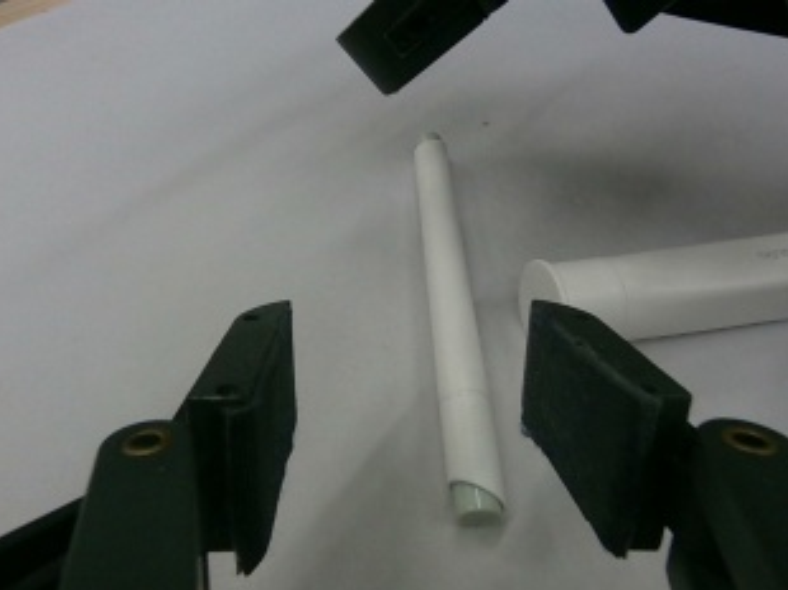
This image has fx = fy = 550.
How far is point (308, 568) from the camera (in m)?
0.123
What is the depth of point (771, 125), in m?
0.234
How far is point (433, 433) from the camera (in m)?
0.144
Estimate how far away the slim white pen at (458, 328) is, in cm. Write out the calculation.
Actual size ≈ 1.2 cm
Endpoints: (433, 332), (476, 326)
Size in the image = √((476 - 433)² + (332 - 326)²) = 43 px
Depth = focal length · actual size / size in the image = 550 · 1.2 / 43 = 15.3 cm
